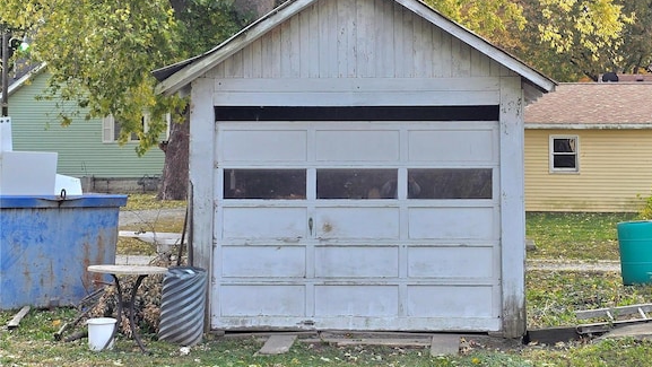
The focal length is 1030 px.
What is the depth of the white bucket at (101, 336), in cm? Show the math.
Opposite edges: (100, 317), (100, 351)
Actual size ≈ 34.0 cm
Apparent size = 351 - 317 = 34 px
Distance = focal length × actual size / apparent size = 1030 × 34.0 / 34 = 1030.0 cm
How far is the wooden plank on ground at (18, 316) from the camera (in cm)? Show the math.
Opposite edges: (29, 306), (8, 329)
Actual size ≈ 35.5 cm
Apparent size = √((29 - 8)² + (329 - 306)²) = 31 px
Distance = focal length × actual size / apparent size = 1030 × 35.5 / 31 = 1179.5 cm
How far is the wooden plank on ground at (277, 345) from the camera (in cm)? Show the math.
Opposite edges: (258, 353), (297, 336)
Actual size ≈ 43.6 cm
Apparent size = √((297 - 258)² + (353 - 336)²) = 43 px
Distance = focal length × actual size / apparent size = 1030 × 43.6 / 43 = 1044.4 cm
